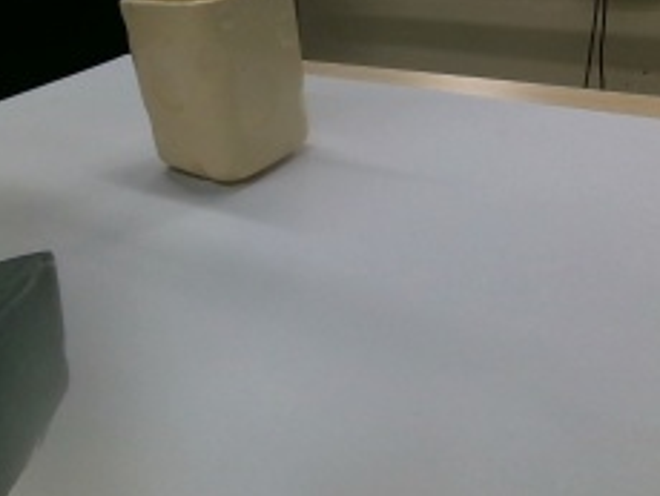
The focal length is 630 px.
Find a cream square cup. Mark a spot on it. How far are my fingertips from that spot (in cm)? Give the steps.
Where the fingertips would meet: pixel (358, 267), depth ≈ 11.2 cm
Cream square cup: pixel (213, 44), depth ≈ 32.9 cm
Ahead = object depth - fingertip depth = 32.9 - 11.2 = 21.7 cm
Right of the fingertips ≈ -5.9 cm
Down from the fingertips ≈ -10.5 cm
Distance = √(ahead² + right² + down²) = √(21.7² + (-5.9)² + (-10.5)²) = 24.8 cm
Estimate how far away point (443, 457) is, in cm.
19.1
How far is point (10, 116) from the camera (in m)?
0.559
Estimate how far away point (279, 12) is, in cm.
35.4
